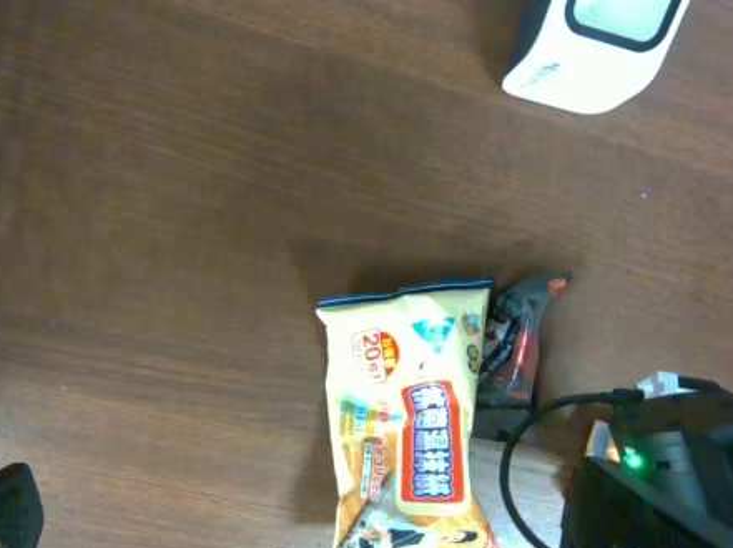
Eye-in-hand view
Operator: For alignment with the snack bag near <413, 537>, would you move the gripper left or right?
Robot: Right.
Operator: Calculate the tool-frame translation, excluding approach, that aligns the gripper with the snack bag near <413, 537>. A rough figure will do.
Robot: 7 centimeters to the right, 23 centimeters down.
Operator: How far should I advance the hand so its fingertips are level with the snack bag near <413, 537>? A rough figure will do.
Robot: 18 centimeters.
